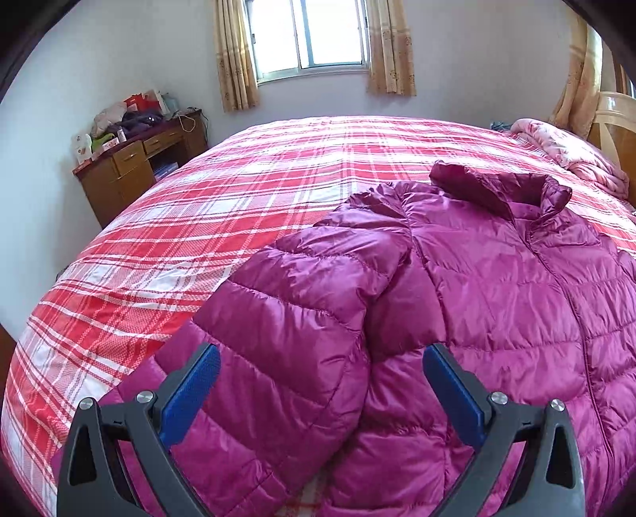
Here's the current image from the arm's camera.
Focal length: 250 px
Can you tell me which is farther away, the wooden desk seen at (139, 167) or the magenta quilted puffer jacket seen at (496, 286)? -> The wooden desk is further away.
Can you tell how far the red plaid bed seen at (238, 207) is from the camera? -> Somewhere near 0.348 meters.
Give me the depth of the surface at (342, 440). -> I'd say 0.098 meters.
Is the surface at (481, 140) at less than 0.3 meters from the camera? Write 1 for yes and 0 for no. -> 0
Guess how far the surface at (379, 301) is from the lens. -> Its depth is about 0.150 meters.
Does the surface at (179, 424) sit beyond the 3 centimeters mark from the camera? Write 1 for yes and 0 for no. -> 1
